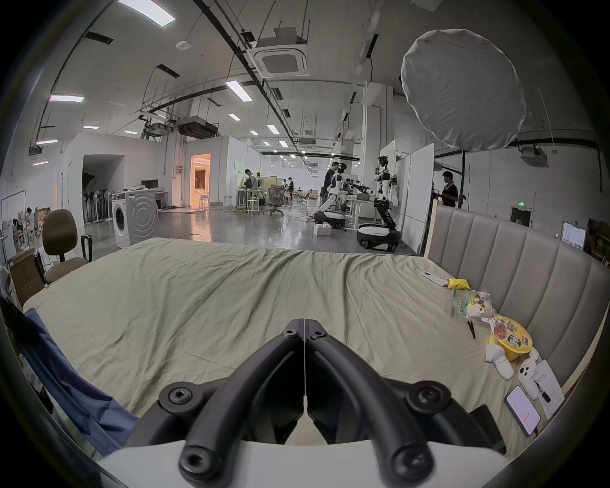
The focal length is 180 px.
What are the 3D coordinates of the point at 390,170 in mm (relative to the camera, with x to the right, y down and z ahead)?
(1468, -1283, 2735)

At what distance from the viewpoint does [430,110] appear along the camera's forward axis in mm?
729

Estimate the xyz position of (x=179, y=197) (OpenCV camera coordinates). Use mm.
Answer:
(-5286, -1962, 6262)

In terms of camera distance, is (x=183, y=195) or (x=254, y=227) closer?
(x=254, y=227)

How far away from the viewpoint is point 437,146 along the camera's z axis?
6407 mm

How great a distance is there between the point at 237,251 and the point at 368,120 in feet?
20.91

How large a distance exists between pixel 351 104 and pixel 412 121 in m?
2.63

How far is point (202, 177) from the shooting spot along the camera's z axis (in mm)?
6642

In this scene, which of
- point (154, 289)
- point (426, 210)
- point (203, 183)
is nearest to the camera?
point (154, 289)

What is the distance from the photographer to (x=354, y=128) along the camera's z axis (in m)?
6.16

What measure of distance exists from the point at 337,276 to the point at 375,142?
6114mm

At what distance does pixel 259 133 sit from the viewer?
699.2 cm

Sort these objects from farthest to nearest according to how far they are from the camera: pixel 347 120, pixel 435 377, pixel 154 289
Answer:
pixel 347 120
pixel 154 289
pixel 435 377

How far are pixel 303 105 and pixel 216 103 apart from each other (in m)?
3.56

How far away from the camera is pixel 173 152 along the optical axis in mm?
5452

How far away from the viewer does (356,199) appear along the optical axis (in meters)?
3.81

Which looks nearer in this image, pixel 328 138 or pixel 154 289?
pixel 154 289

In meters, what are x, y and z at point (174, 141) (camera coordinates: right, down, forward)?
(-5.363, -4.237, 5.332)

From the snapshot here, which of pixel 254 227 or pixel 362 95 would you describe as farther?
pixel 362 95

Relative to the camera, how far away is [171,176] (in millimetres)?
5686

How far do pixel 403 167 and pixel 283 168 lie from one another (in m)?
5.08

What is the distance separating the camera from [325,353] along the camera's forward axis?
7.3 centimetres

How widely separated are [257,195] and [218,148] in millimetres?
3005
